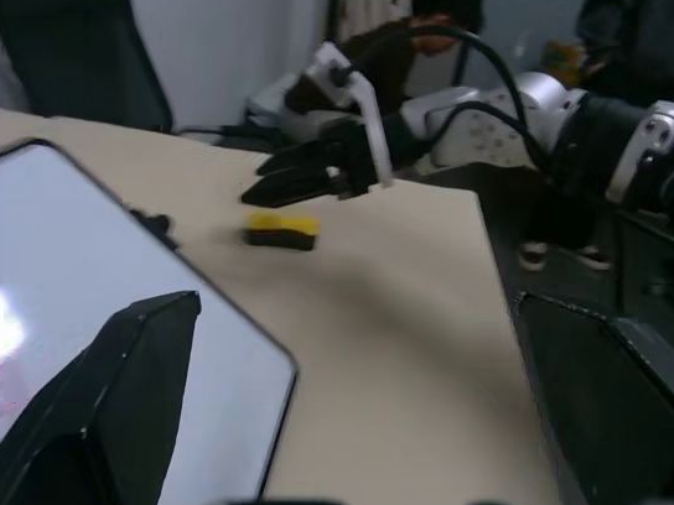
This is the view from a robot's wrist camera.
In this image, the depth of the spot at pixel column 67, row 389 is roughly 6.2 centimeters.
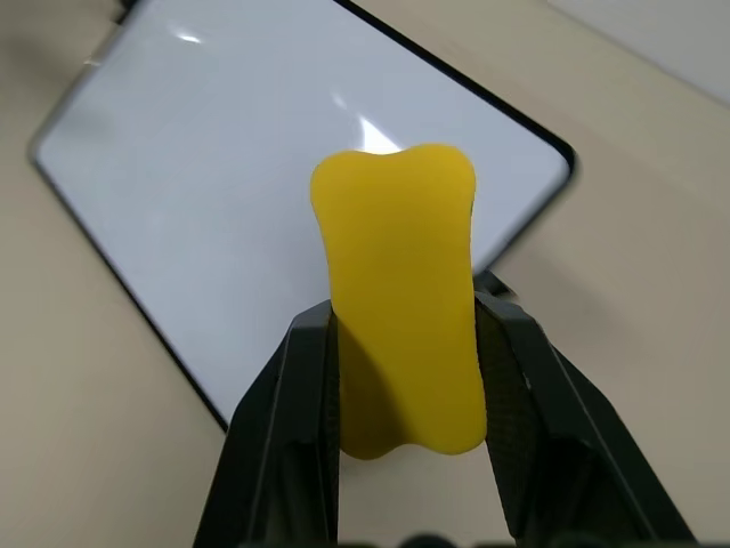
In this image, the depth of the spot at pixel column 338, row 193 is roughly 9.4 centimeters.
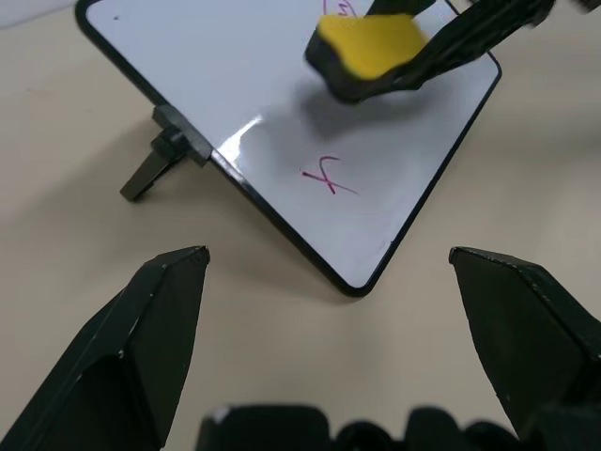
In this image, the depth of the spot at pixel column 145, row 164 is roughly 17.9 centimeters.
